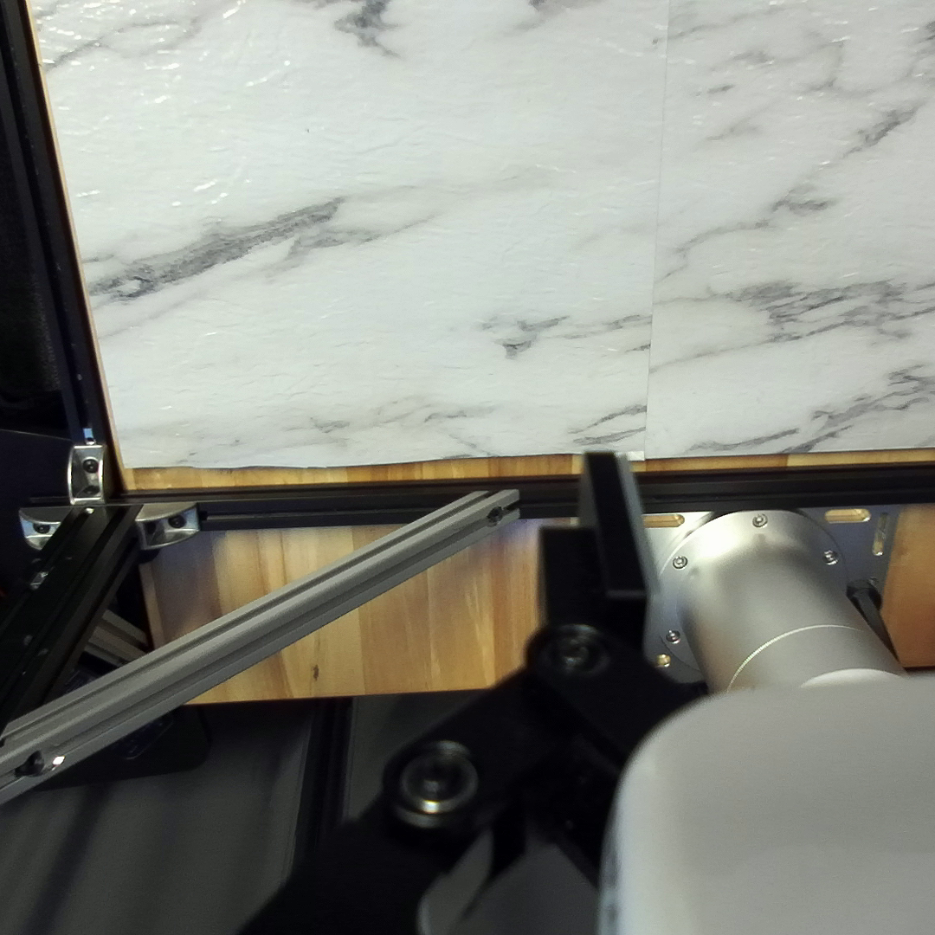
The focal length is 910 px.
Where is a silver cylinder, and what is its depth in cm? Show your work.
Position in the image: (773, 624)
Edges: (697, 657), (837, 580)
Size in pixels = sqrt((837 - 697)**2 + (657 - 580)**2) = 160 px
True size ~ 9.0 cm
Depth = focal length * true size / size in pixels = 910 * 9.0 / 160 = 51.2 cm
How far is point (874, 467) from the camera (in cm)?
56.5
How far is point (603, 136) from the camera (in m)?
0.474
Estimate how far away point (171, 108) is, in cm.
45.2
